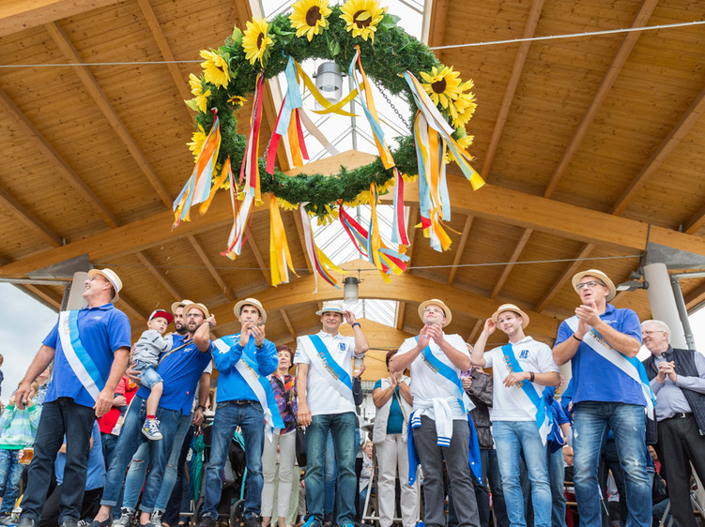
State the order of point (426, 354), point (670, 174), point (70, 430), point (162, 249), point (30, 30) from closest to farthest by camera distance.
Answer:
point (70, 430) < point (426, 354) < point (30, 30) < point (670, 174) < point (162, 249)

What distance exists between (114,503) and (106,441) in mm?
753

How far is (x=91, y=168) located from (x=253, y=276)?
5.37 m

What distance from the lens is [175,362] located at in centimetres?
388

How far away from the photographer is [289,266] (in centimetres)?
440

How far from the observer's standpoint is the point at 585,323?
3099 mm

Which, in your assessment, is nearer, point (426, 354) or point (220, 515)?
point (426, 354)

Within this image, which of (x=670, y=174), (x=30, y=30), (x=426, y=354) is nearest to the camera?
(x=426, y=354)

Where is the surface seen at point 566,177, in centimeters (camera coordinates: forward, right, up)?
(853, 316, 127)

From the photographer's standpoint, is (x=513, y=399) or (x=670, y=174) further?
(x=670, y=174)

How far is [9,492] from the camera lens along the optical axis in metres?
4.78

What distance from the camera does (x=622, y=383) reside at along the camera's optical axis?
3069mm

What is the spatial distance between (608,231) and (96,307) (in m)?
7.58

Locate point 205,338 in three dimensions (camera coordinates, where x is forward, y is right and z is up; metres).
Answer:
(3.73, -0.95, -0.49)

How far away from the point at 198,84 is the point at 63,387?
2072 mm

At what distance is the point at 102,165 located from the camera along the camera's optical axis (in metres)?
8.36

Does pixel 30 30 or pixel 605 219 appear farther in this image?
pixel 605 219

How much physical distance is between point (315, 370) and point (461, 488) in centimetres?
115

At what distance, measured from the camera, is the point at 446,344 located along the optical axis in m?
3.38

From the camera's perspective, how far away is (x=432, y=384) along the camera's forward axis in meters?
3.49

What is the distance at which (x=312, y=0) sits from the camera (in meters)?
3.51

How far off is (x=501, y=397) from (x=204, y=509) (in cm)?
185

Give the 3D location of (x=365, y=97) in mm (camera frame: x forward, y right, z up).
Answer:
(3756, 85, 1077)
